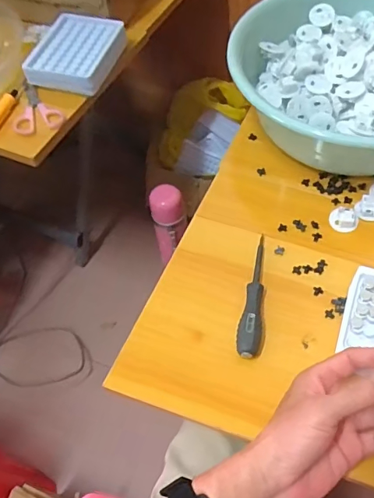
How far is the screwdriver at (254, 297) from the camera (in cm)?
47.2
